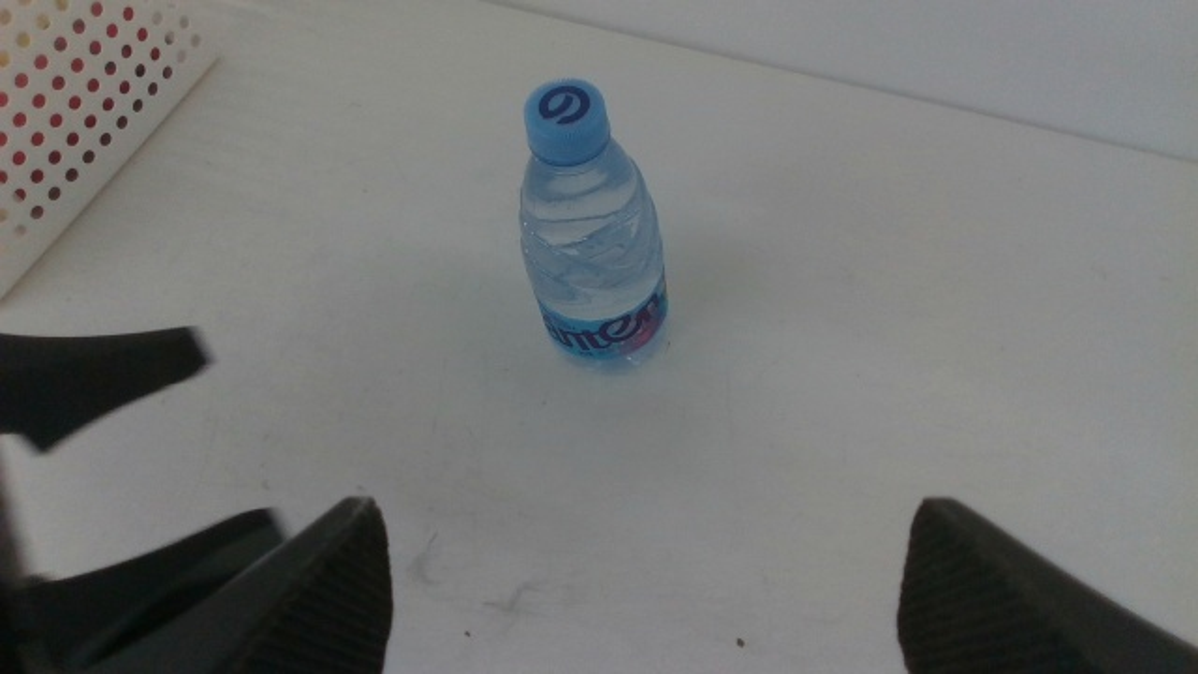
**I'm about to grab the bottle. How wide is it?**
5.9 cm

